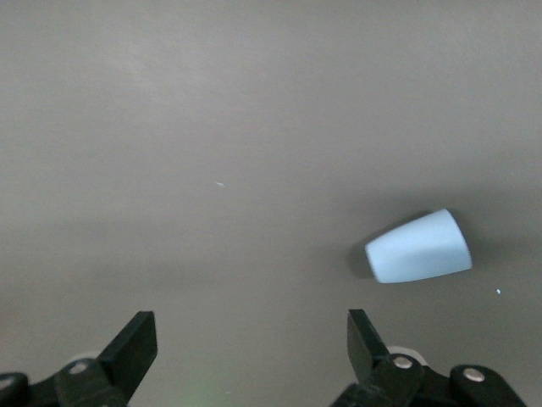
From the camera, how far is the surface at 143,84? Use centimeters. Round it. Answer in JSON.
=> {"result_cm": 43}
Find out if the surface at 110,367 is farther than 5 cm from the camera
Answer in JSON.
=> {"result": true}
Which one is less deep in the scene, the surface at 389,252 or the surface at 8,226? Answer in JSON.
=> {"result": "surface at 389,252"}
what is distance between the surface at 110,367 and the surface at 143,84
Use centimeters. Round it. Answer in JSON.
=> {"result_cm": 40}
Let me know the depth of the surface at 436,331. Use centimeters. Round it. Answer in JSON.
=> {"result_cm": 48}
